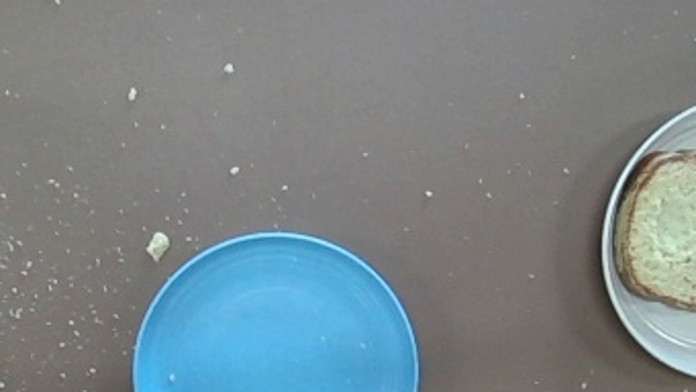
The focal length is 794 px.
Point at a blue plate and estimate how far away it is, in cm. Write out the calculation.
Pixel: (276, 368)
Edge pixels: (131, 372), (419, 372)
Size in pixels = 419 − 131 = 288 px
Actual size ≈ 20.1 cm
Depth = focal length × actual size / size in pixels = 794 × 20.1 / 288 = 55.4 cm
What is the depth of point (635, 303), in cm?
55.8
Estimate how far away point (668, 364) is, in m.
0.557
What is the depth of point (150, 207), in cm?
55.8
